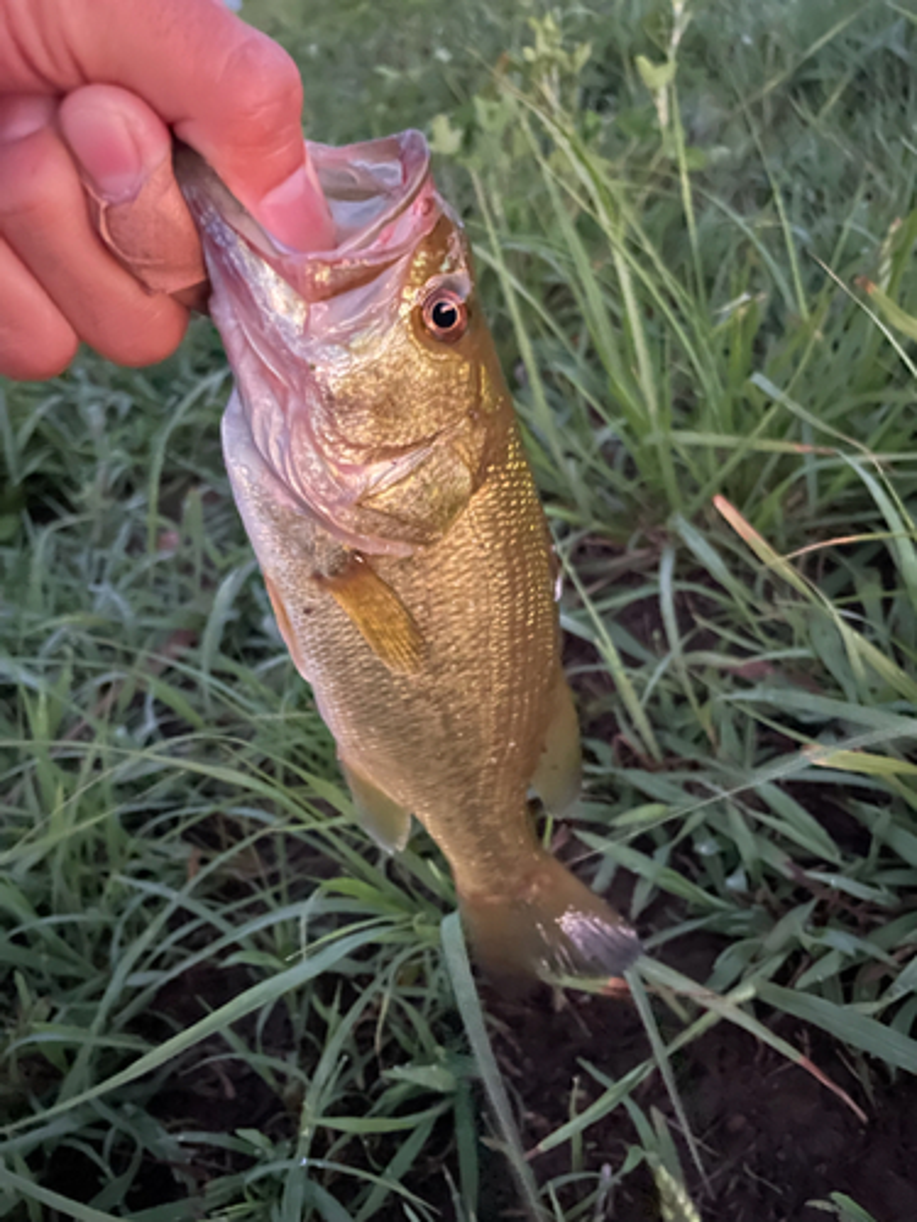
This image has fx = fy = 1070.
### How far off is the spot at (x=118, y=23) from whoever took this picture in m? Answer in JSON.
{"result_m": 0.215}

### The fish seen at (x=404, y=536) and the spot at (x=182, y=13): which is further from the camera? Answer in JSON.
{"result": "fish seen at (x=404, y=536)"}

### The spot at (x=419, y=458) or the spot at (x=240, y=819), farther from camera? Answer in JSON.
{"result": "spot at (x=240, y=819)"}

